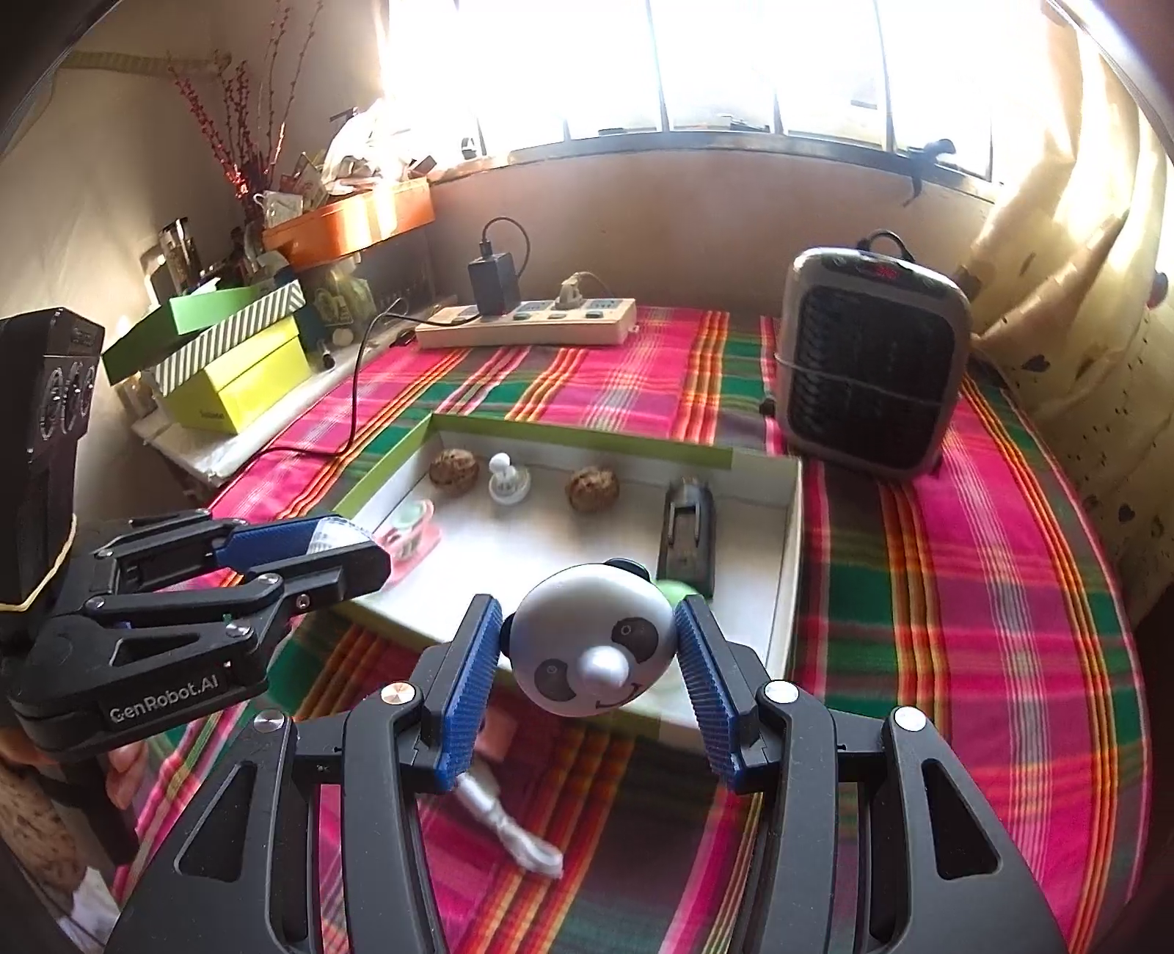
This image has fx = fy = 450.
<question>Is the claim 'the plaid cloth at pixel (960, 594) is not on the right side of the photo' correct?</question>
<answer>No.</answer>
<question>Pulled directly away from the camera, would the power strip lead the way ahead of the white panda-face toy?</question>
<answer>Yes.</answer>
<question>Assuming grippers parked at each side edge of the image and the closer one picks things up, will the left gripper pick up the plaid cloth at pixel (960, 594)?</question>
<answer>No.</answer>
